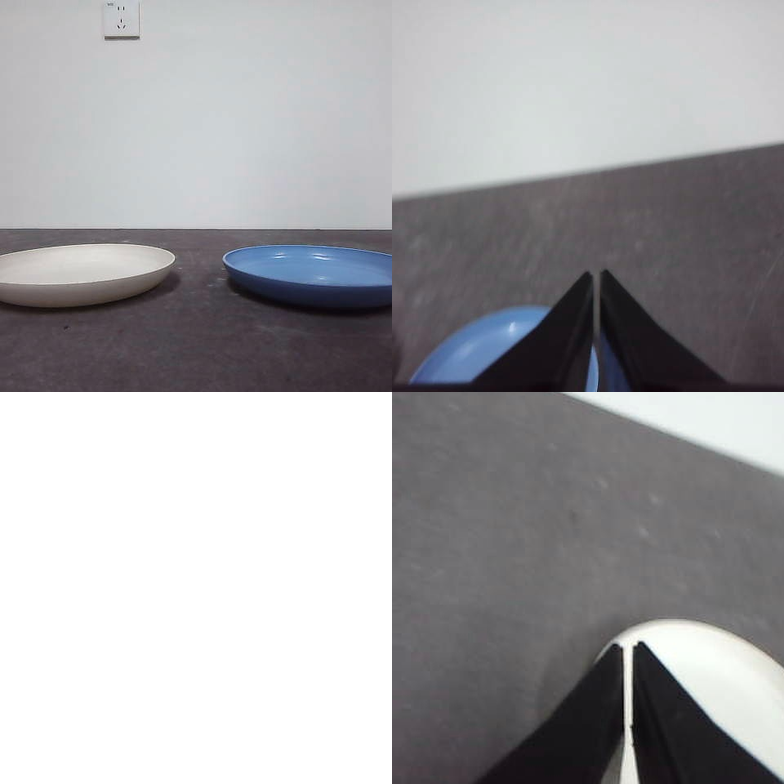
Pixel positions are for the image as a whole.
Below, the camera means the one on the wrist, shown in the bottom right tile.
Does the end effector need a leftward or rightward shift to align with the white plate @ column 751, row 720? Right, that's it.
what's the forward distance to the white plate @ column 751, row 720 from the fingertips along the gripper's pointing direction Approx. 0.237 meters.
